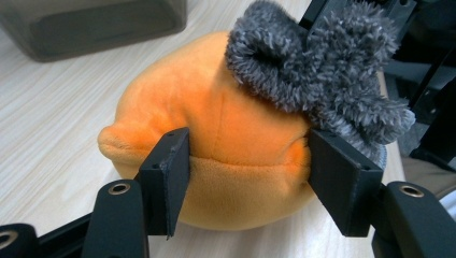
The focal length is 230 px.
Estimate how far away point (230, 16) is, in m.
0.353
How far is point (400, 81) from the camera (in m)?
1.291
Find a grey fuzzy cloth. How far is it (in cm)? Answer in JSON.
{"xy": [305, 70], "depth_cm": 8.8}
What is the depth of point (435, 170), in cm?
30.9
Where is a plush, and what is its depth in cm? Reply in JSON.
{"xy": [267, 80], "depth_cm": 7.9}
